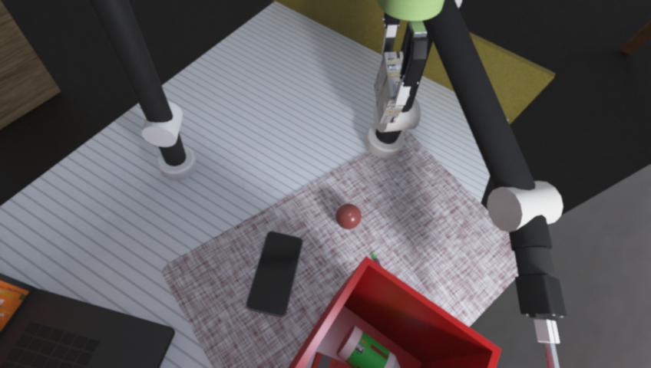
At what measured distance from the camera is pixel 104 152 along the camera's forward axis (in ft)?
2.351

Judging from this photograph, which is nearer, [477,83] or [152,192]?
[477,83]

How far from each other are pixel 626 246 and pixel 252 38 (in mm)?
1107

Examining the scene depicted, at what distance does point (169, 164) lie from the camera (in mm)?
684

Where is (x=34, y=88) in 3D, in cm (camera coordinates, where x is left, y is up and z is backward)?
(126.5, 41.5, -147.8)

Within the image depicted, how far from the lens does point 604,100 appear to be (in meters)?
2.279

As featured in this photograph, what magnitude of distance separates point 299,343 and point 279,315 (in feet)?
0.186

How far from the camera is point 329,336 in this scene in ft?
1.967

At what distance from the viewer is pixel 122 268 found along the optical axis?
60.6 centimetres

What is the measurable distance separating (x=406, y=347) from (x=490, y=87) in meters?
0.461

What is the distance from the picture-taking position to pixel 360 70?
98.8 cm

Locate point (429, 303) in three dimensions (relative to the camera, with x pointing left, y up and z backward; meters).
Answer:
(-0.134, -0.154, -0.437)

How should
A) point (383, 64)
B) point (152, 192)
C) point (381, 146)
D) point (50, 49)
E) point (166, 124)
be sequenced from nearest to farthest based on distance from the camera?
point (383, 64), point (166, 124), point (152, 192), point (381, 146), point (50, 49)

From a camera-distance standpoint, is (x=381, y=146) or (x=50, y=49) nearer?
(x=381, y=146)

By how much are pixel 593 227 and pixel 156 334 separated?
112.8cm

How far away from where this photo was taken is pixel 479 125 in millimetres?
551

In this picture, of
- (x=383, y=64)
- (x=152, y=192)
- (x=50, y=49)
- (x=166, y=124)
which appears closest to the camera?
(x=383, y=64)

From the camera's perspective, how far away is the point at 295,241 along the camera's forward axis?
675 millimetres

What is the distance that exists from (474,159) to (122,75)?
169.6 cm

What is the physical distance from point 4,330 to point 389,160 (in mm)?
769

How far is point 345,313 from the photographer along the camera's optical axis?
625 millimetres

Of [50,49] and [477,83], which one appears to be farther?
[50,49]

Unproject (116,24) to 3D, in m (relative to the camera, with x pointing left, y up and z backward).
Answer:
(0.260, 0.198, -0.422)
